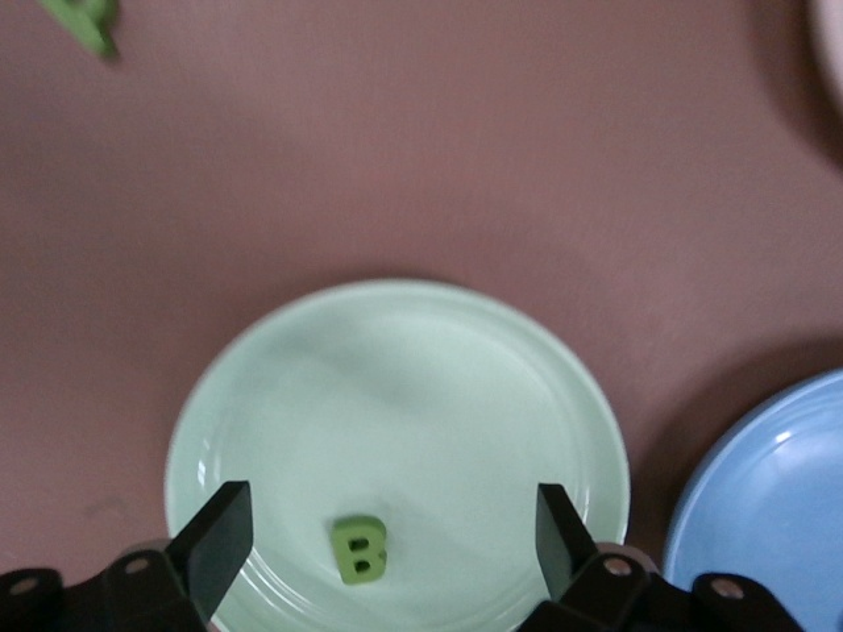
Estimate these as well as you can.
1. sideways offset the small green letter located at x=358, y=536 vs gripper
I'd say 2.1 centimeters left.
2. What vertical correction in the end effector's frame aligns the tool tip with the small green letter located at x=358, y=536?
You'd move 4.3 centimeters down.
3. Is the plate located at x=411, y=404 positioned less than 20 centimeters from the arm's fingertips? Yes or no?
yes
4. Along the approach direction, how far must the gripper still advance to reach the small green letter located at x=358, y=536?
Close to 6.7 centimeters.
